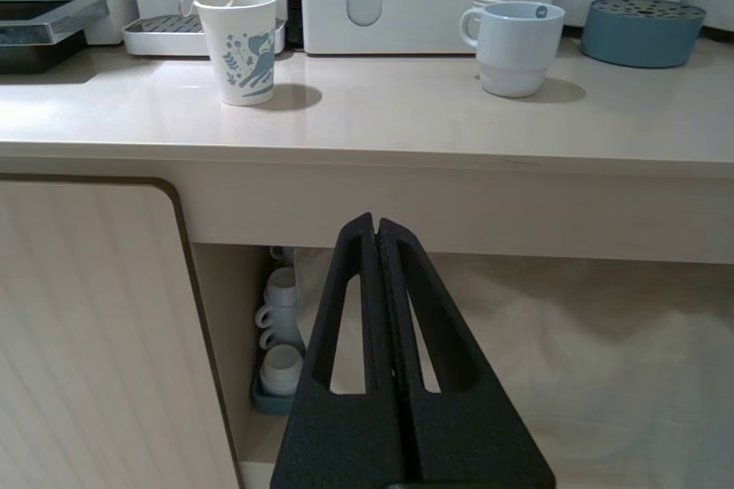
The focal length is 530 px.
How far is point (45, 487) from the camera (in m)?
0.82
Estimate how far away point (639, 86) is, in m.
0.55
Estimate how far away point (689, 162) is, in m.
0.41
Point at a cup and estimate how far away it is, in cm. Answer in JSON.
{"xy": [514, 43], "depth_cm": 48.4}
